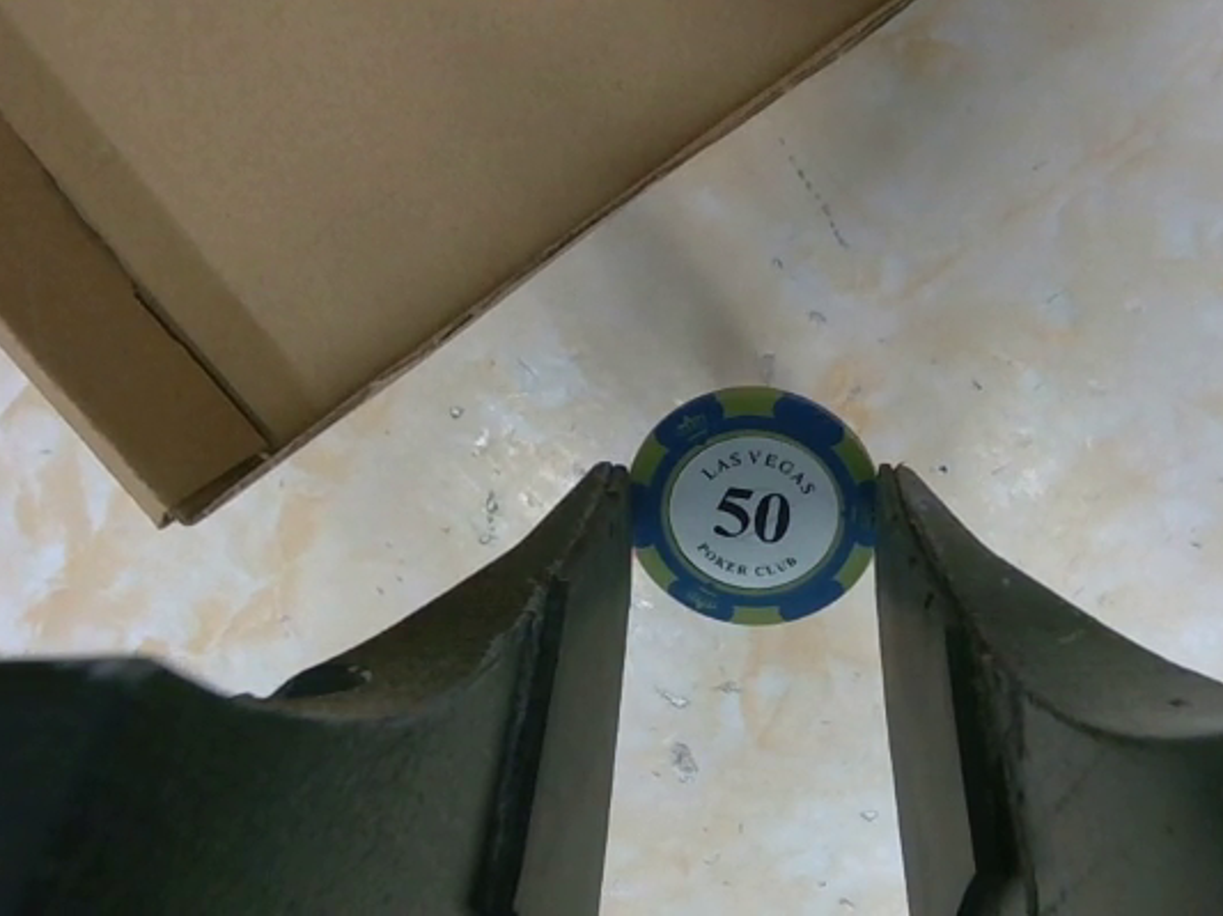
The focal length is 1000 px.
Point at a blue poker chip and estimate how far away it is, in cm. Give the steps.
Pixel: (749, 469)
Edges: (752, 389), (752, 623)
Size in the image = 623 − 389 = 234 px
Actual size ≈ 3.7 cm
Distance from the camera = focal length × actual size / size in the image = 1000 × 3.7 / 234 = 15.8 cm
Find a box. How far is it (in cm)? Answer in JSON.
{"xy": [235, 67], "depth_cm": 17.3}
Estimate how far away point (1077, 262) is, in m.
0.17
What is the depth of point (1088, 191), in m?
0.17
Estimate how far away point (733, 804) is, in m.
0.20
